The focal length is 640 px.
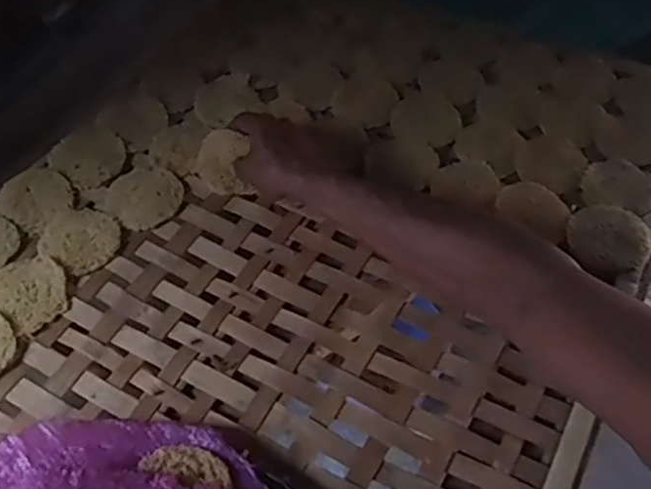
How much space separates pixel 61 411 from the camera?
0.56 meters

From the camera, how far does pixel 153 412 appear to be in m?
0.56

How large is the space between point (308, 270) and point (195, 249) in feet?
0.38

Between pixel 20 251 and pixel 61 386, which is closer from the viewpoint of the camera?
pixel 61 386

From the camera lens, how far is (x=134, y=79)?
777mm

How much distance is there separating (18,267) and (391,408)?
380 millimetres

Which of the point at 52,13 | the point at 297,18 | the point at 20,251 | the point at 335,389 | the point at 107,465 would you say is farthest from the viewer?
the point at 52,13

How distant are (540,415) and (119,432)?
343 millimetres

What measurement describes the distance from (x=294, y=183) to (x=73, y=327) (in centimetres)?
24.3

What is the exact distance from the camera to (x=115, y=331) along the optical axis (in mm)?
602

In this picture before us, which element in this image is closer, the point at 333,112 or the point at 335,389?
the point at 335,389

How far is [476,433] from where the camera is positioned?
0.53 metres

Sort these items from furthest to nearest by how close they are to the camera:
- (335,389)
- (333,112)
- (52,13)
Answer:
(52,13)
(333,112)
(335,389)

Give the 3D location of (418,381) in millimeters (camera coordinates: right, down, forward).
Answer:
(80, 118, 560)

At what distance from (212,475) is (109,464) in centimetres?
8.0

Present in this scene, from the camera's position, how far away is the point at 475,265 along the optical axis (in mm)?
455

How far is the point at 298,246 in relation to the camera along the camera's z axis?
2.133ft

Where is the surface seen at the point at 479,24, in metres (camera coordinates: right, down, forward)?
(0.200, -0.285, 0.821)

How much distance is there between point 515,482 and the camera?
1.641ft

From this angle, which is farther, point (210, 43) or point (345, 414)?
point (210, 43)

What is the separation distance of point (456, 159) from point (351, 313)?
218 millimetres

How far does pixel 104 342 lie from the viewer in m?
0.59

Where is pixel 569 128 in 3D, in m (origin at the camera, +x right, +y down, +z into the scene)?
(0.271, -0.129, 0.703)
